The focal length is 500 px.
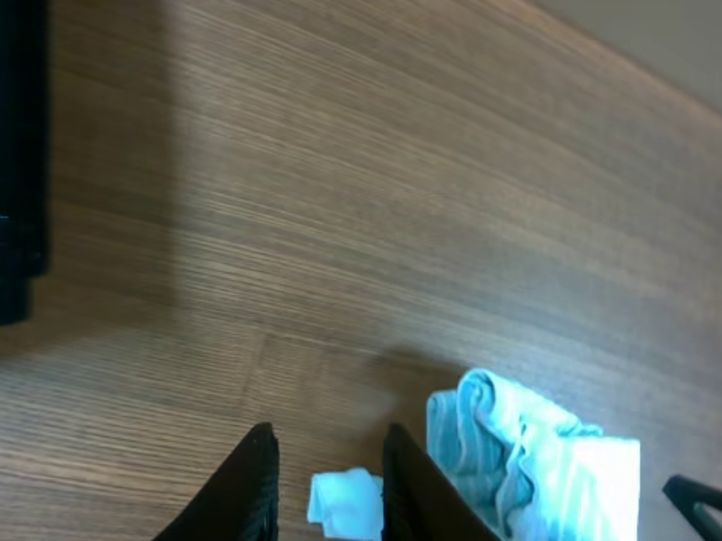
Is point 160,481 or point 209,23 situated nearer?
point 160,481

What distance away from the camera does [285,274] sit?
11.54 inches

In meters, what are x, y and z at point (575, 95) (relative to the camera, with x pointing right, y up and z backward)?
(0.162, 0.133, -0.387)

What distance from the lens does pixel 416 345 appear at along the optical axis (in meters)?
0.322

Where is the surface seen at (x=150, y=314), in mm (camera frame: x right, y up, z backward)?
(-113, -24, -264)

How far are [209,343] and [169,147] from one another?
0.111 m

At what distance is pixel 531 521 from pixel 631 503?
8.5 centimetres

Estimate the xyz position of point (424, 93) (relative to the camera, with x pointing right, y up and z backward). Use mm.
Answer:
(42, 118, -337)

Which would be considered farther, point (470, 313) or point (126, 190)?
point (470, 313)

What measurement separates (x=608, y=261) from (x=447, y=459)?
0.650 feet

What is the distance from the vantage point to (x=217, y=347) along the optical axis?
0.276 meters

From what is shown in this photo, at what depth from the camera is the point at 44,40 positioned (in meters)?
0.159

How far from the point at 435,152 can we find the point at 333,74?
8.3 centimetres

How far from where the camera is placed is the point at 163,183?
27.0 centimetres

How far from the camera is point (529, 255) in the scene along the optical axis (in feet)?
1.183

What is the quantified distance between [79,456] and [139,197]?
0.138 metres

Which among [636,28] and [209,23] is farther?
[636,28]

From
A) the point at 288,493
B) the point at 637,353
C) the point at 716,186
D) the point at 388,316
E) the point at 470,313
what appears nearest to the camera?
the point at 288,493

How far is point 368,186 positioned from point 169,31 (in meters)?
0.145

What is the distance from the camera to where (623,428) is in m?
0.383

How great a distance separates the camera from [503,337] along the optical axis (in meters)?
0.348

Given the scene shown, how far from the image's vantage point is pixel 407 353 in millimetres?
320

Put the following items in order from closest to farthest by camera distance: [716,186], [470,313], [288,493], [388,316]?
[288,493], [388,316], [470,313], [716,186]
